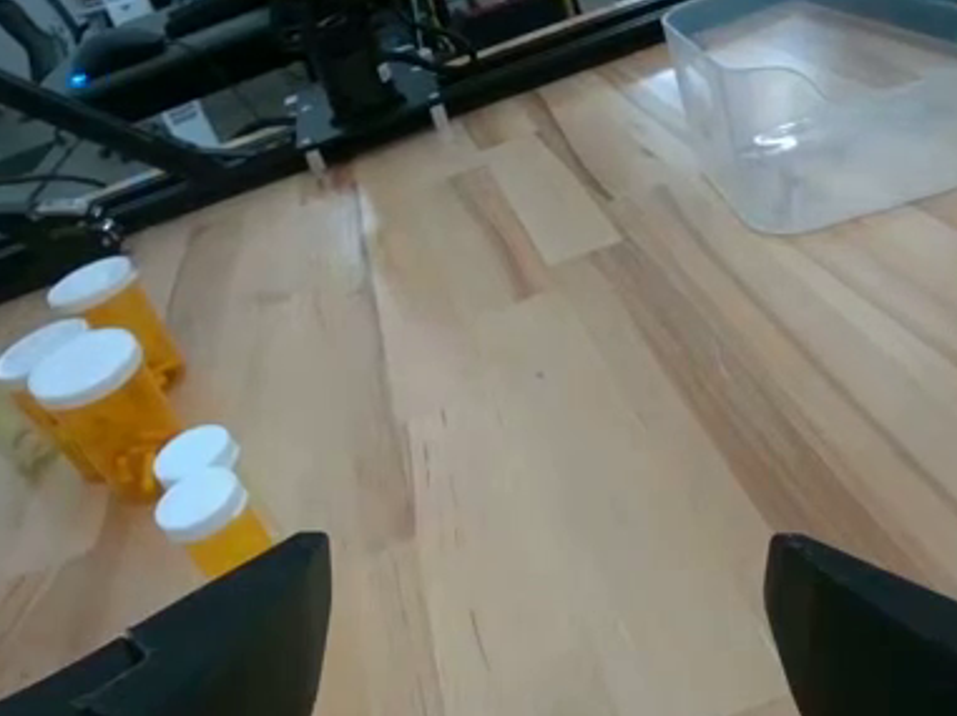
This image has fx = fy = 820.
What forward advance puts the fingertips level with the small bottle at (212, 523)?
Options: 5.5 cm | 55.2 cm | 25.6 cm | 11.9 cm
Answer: 11.9 cm
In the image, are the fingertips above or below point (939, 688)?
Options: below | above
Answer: above
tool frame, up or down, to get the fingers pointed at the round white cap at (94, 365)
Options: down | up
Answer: down
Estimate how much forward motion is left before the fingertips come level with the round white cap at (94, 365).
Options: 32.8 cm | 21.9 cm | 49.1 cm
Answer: 21.9 cm
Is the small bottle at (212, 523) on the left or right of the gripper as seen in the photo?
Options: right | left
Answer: left
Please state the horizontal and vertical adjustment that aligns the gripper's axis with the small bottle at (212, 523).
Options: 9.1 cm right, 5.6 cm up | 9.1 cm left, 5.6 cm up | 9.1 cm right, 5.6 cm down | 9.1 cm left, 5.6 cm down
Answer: 9.1 cm left, 5.6 cm down
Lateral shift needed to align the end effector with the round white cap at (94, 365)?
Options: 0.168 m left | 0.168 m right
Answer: 0.168 m left
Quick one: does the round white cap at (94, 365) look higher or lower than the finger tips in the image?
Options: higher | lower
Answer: higher
